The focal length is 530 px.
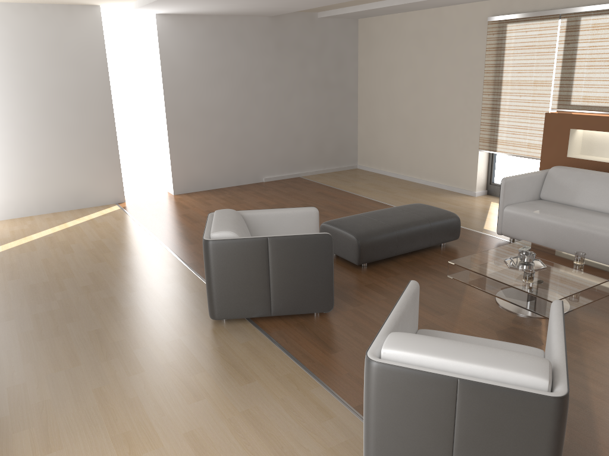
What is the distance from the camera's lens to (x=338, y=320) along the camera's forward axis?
3.86 metres

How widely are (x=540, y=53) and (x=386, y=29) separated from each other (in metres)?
2.81

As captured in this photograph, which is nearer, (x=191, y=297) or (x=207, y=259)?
(x=207, y=259)

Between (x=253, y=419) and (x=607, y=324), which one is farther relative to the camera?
(x=607, y=324)

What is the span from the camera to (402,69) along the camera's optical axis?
8086mm

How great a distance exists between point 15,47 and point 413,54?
17.5ft

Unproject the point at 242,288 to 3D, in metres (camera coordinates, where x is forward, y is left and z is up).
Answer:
(3.74, 0.44, -0.43)

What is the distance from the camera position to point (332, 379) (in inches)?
124

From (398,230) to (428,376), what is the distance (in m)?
2.96

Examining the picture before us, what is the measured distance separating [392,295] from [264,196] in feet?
12.2

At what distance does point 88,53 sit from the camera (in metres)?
6.79

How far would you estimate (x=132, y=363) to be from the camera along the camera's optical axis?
336cm

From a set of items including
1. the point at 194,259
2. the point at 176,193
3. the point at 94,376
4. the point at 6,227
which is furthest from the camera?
the point at 176,193

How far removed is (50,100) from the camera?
669 centimetres

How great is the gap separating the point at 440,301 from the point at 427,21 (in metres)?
4.91

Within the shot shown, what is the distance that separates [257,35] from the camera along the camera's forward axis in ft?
26.0

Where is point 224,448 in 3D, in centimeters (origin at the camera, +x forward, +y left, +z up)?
(259, 39, -108)

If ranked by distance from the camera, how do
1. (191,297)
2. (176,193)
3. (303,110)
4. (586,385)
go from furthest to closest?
(303,110) > (176,193) > (191,297) > (586,385)

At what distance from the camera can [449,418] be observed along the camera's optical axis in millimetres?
2024

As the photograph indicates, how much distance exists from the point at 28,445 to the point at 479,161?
6207mm

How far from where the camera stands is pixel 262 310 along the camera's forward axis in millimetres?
3810

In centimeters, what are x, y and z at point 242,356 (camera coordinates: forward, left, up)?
(341, 40, -83)

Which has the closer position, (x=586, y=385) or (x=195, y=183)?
(x=586, y=385)
